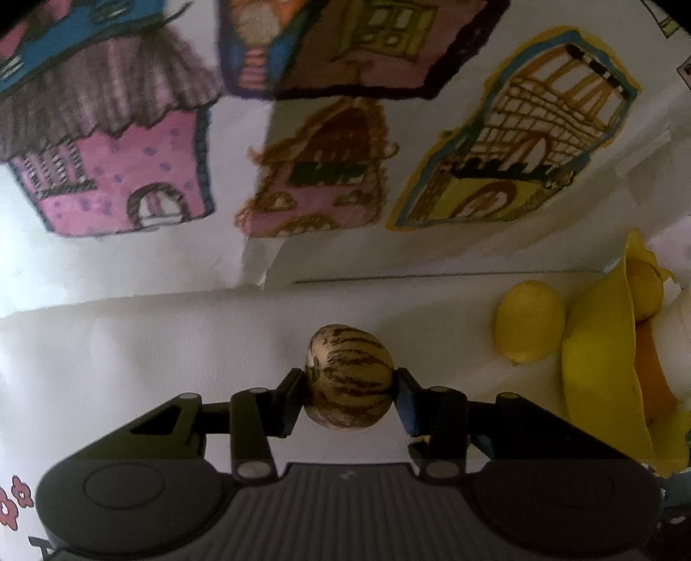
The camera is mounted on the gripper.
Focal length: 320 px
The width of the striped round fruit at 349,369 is 4 cm.
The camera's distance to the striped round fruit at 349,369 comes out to 13 cm.
